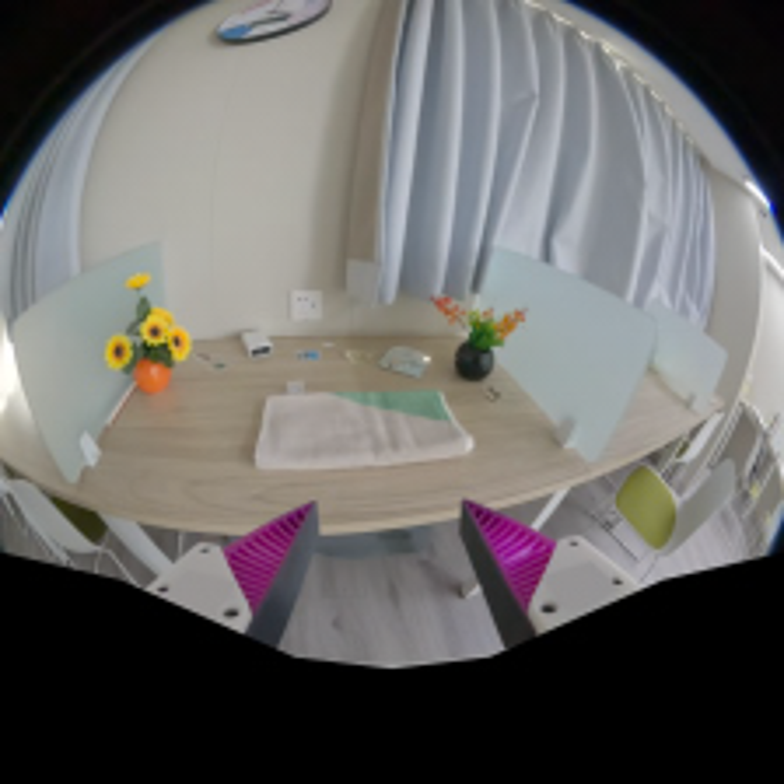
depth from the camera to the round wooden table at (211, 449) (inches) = 18
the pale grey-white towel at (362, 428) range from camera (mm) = 531
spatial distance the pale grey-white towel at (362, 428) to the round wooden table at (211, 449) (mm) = 272
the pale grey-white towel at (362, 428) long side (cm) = 37
